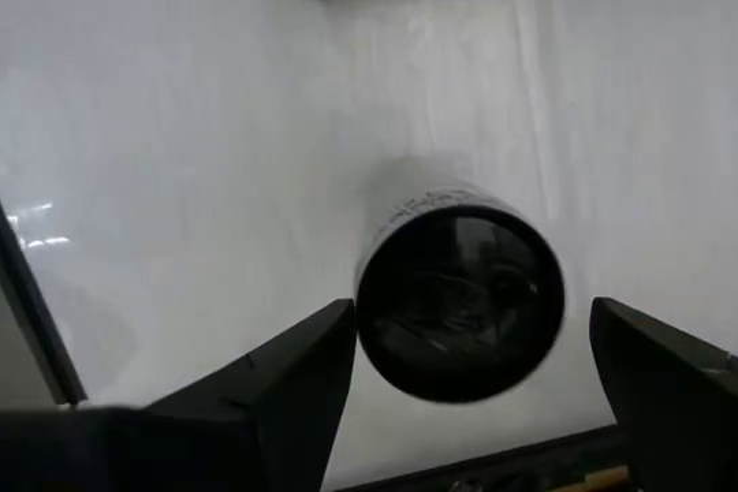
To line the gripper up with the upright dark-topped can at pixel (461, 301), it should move 0.4 centimetres to the left and 0.5 centimetres up.
